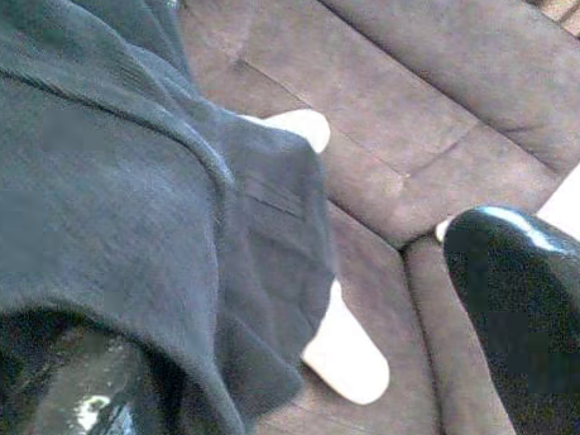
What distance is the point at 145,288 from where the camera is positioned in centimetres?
6.4

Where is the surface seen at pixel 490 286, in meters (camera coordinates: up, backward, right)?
(-0.012, -0.089, 0.034)

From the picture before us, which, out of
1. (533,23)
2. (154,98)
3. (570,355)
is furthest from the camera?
(533,23)

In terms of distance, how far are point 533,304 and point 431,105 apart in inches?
38.40

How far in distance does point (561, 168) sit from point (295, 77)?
570mm

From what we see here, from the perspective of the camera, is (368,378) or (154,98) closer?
(154,98)

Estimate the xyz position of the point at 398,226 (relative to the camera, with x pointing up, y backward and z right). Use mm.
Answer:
(-22, -1091, 225)

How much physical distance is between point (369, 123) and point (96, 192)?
3.161 feet

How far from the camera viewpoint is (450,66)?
0.98 metres

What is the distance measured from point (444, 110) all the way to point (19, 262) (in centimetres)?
101.8

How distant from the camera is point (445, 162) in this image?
1.04 metres

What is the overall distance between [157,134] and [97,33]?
0.080 feet

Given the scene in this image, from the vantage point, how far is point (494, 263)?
0.09 metres

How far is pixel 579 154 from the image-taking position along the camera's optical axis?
3.535 ft

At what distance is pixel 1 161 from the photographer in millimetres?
70

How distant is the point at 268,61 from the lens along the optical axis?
0.95 meters

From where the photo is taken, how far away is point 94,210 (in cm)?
6.9

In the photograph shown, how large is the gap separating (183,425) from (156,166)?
0.04 meters

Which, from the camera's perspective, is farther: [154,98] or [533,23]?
[533,23]

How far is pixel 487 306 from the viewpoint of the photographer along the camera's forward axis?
9.1 centimetres

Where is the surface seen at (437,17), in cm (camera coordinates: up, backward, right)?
(35.0, -94.2, 25.7)

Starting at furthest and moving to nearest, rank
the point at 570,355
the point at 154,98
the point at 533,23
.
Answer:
the point at 533,23
the point at 154,98
the point at 570,355
